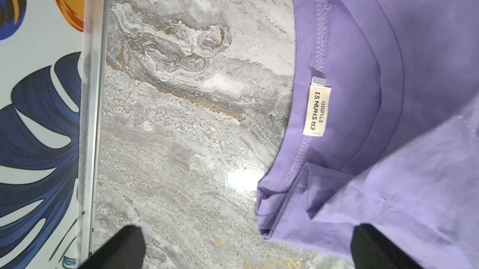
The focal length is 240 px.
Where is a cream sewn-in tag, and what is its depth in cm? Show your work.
Position in the image: (320, 92)
Edges: (313, 136), (322, 78)
Size in pixels = sqrt((322 - 313)**2 + (136 - 78)**2) = 59 px
True size ~ 4.6 cm
Distance = focal length * true size / size in pixels = 240 * 4.6 / 59 = 18.7 cm
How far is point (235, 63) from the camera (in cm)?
19.7
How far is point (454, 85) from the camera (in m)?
0.177
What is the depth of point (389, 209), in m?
0.185
